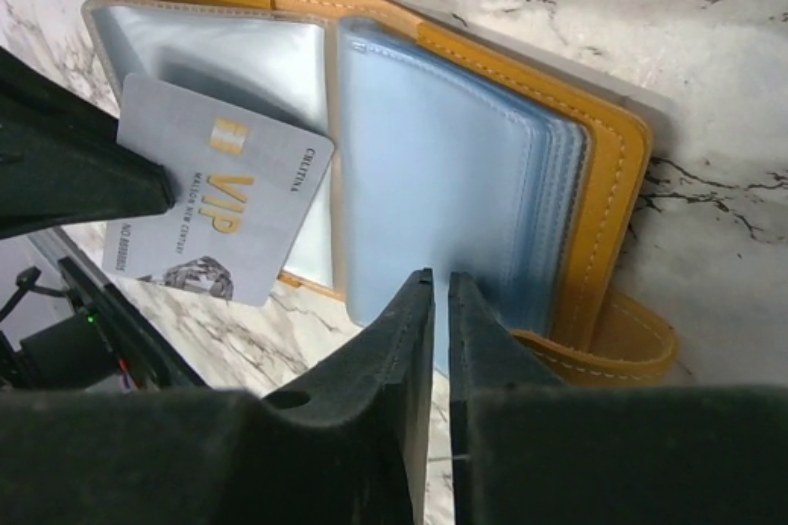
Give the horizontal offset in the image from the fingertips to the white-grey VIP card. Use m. 0.057 meters to the left
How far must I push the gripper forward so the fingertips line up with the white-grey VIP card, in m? 0.036 meters
